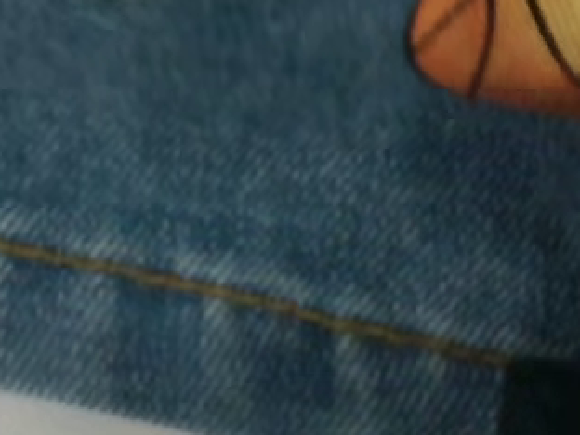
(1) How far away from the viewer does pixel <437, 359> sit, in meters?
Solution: 0.121 m
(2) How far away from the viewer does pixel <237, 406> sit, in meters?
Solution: 0.124 m
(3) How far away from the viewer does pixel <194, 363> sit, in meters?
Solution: 0.122 m
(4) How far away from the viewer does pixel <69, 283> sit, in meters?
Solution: 0.119 m
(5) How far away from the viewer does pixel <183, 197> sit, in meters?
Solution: 0.116 m
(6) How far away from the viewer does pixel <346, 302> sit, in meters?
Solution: 0.120 m
